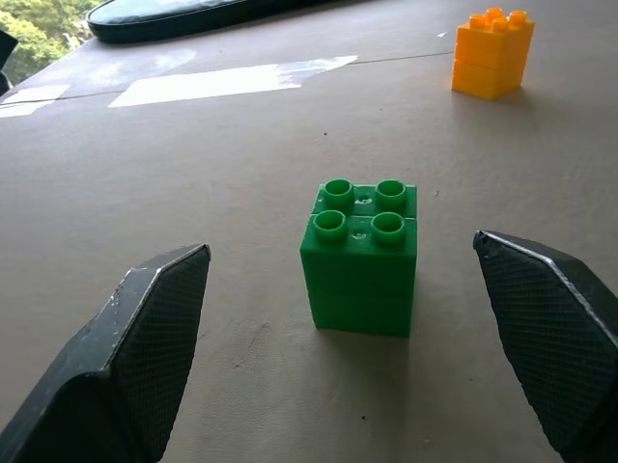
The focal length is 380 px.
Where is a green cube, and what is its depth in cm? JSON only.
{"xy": [360, 255], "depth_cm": 10.7}
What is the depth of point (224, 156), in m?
0.233
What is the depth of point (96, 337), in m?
0.060
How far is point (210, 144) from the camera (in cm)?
24.7
